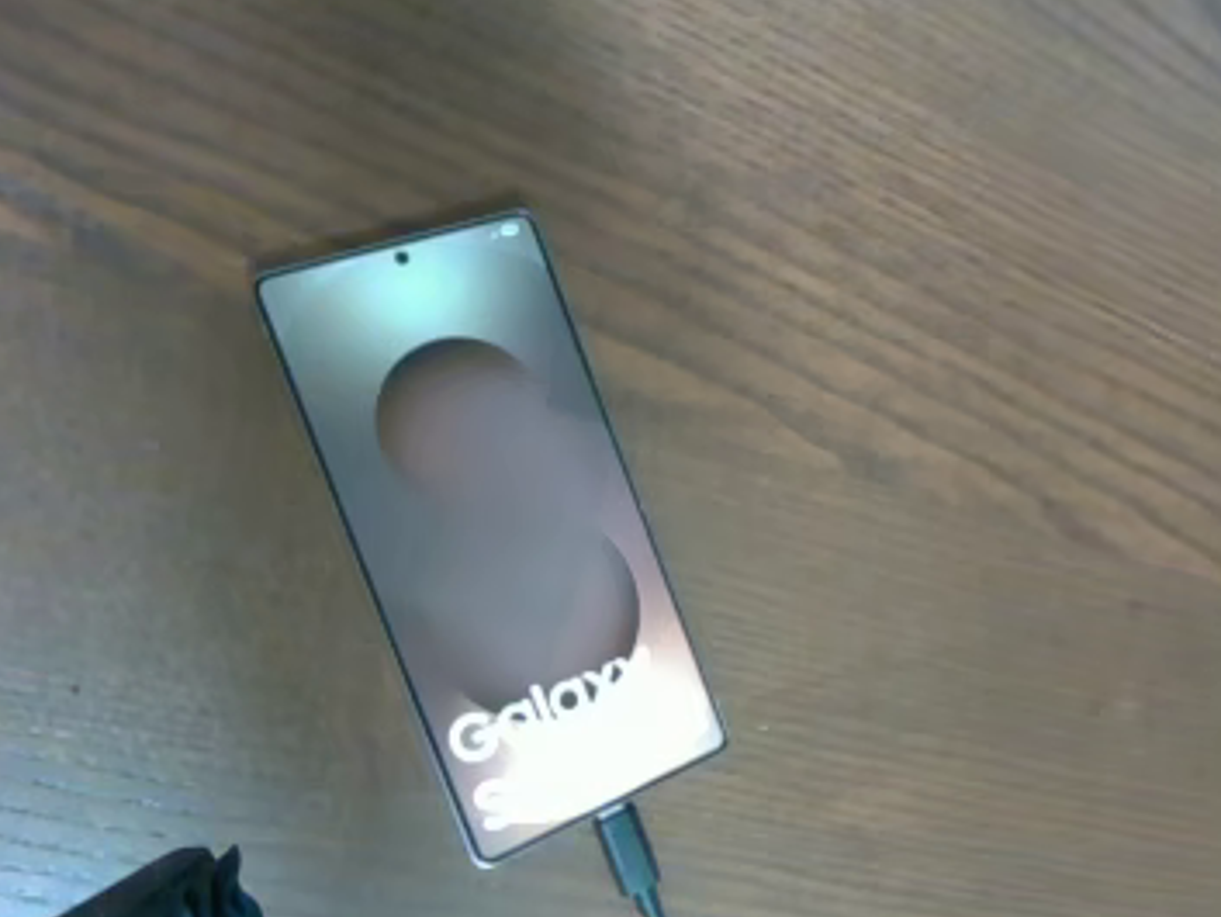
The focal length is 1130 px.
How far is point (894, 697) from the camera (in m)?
0.361
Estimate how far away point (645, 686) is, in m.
0.314
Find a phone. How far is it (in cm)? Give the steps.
Position in the image: (416, 323)
Edges: (389, 242), (605, 808)
Size in the image = sqrt((605 - 389)^2 + (808 - 242)^2) = 606 px
True size ≈ 16.2 cm
Depth = focal length * true size / size in the image = 1130 * 16.2 / 606 = 30.2 cm
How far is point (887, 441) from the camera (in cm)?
37.0
